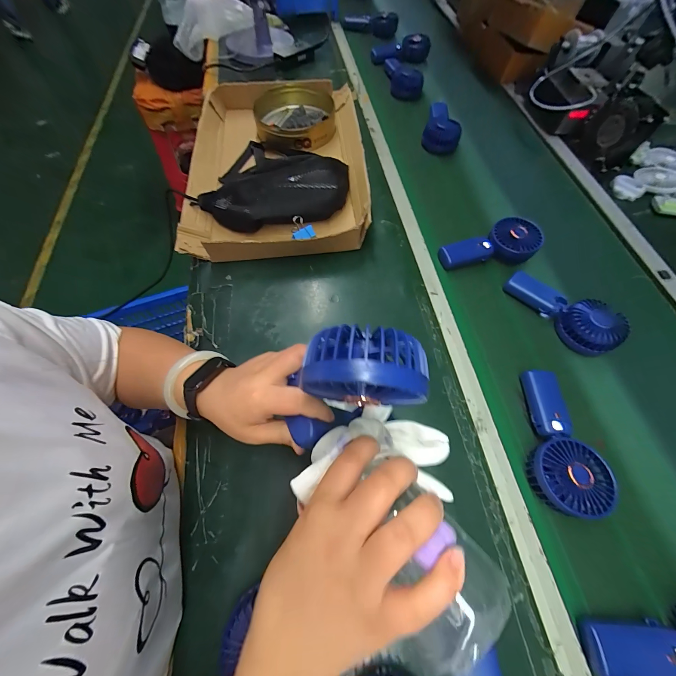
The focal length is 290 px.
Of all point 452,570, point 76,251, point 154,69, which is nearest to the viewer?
point 452,570

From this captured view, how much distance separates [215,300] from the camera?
1.587 ft

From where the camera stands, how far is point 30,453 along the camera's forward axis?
18.5 centimetres

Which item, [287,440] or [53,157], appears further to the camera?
[53,157]

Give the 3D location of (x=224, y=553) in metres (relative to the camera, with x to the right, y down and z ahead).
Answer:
(-0.133, 0.252, 0.337)

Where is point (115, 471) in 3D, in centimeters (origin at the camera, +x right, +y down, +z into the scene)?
(-17.1, 10.2, 22.1)

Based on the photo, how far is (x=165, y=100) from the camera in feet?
3.185

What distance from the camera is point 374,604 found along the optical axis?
15.0 centimetres

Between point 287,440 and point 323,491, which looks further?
point 287,440

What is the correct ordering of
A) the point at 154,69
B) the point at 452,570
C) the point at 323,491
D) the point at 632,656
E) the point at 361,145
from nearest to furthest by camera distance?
1. the point at 452,570
2. the point at 323,491
3. the point at 632,656
4. the point at 361,145
5. the point at 154,69

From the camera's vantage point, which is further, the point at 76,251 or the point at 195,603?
the point at 76,251

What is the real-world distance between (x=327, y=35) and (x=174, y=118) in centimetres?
58.4

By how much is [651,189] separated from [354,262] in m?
0.674

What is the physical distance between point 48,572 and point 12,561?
0.020 meters

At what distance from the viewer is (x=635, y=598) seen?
1.093ft

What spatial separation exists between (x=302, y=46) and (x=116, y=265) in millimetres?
1293

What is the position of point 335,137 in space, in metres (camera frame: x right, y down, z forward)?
(-0.006, -0.463, 0.664)

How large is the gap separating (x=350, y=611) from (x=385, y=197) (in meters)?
0.659

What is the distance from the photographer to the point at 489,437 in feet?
1.309

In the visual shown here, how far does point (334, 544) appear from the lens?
166 mm

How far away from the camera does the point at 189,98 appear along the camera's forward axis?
96.0 cm

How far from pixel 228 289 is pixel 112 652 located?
42.3cm

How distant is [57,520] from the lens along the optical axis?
18.1cm
